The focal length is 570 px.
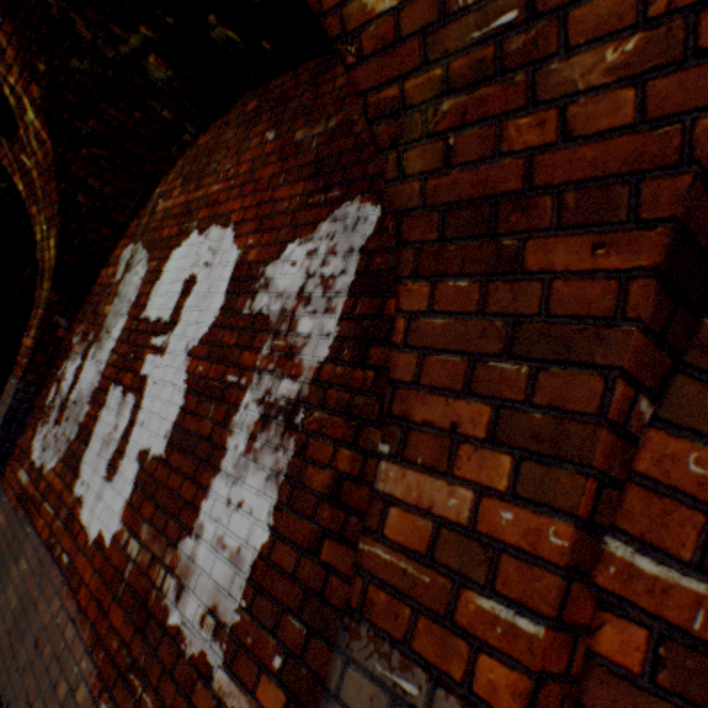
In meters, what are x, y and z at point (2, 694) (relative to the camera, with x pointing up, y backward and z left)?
(-1.92, -3.18, 2.00)

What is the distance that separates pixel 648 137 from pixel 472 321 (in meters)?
0.50

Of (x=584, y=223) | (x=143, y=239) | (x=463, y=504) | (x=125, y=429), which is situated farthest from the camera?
(x=143, y=239)

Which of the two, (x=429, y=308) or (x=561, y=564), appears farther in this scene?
(x=429, y=308)

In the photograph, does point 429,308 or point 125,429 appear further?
point 125,429

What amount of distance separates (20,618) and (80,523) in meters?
0.76

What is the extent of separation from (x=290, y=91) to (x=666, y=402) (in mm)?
2972

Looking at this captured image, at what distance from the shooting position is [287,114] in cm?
329

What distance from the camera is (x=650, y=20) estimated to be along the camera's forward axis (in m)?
1.07

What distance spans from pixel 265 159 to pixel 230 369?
1.37m

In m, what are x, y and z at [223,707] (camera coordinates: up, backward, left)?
(-1.15, -1.91, 0.44)

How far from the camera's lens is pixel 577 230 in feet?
3.91

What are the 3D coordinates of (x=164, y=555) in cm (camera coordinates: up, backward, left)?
(-88, -249, 84)

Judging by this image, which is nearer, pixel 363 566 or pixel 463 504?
pixel 463 504

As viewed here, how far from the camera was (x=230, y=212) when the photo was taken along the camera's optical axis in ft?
11.0

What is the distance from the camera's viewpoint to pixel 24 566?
3680 millimetres

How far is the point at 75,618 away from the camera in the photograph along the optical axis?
288cm

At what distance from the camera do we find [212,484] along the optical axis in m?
2.42

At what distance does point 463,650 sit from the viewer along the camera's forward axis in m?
1.18

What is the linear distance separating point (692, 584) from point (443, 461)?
1.61 ft

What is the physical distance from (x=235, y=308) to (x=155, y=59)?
2156 mm

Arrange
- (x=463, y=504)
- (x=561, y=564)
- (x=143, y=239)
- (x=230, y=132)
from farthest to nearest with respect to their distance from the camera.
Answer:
(x=143, y=239) > (x=230, y=132) > (x=463, y=504) > (x=561, y=564)

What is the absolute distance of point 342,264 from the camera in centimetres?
233
